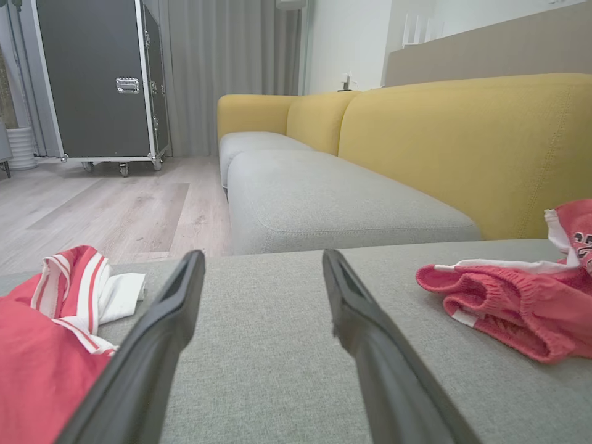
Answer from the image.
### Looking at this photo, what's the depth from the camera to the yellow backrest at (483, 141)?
81.3 cm

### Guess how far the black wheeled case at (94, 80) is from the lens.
201.9 cm

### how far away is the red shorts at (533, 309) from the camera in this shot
26.0 cm

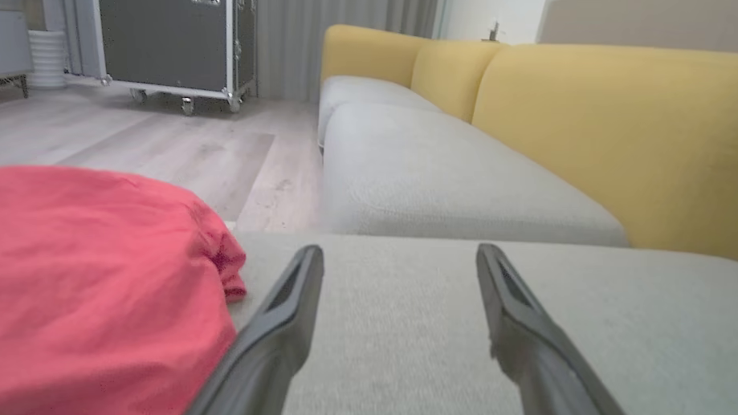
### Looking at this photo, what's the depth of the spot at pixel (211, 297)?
23.9 cm

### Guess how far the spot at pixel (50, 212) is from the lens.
24.5 cm

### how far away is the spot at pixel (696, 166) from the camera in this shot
64.9 cm

